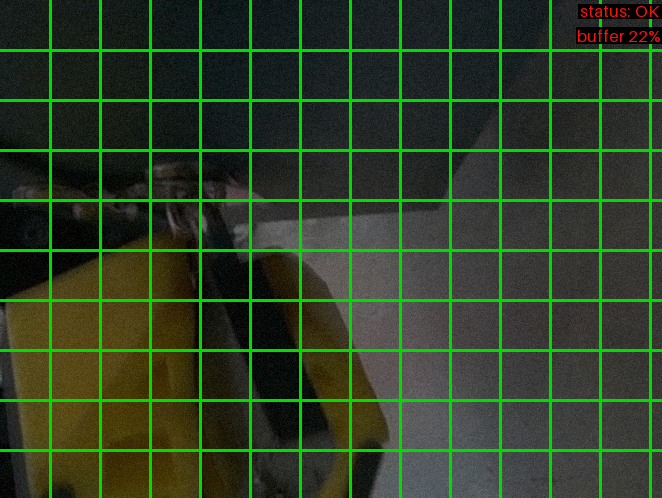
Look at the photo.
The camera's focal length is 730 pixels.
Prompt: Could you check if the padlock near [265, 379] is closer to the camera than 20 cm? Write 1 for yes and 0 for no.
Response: 1

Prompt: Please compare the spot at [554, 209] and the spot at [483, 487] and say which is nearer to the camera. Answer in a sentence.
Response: Between the spot at [554, 209] and the spot at [483, 487], the lens is nearest to the spot at [554, 209].

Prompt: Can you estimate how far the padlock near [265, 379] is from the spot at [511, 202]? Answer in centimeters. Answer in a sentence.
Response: A straight line from the spot at [511, 202] to the padlock near [265, 379] would be 11 cm long.

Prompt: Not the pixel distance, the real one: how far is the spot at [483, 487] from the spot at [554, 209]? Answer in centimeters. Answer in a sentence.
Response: In the real scene, the spot at [483, 487] and the spot at [554, 209] are separated by 10 cm, point to point.

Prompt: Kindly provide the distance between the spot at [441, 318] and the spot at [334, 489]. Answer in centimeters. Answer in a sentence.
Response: The straight-line distance between the spot at [441, 318] and the spot at [334, 489] is 11 cm.

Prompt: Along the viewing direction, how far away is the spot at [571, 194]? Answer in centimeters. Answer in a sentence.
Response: Along the camera's viewing axis, the spot at [571, 194] is 16 cm out.

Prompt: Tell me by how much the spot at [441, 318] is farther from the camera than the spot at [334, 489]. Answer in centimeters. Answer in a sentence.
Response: Subtracting the depth of the spot at [334, 489] from that of the spot at [441, 318] gives 11 cm.

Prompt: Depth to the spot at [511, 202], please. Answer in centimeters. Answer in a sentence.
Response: Along the camera's viewing axis, the spot at [511, 202] is 18 cm out.

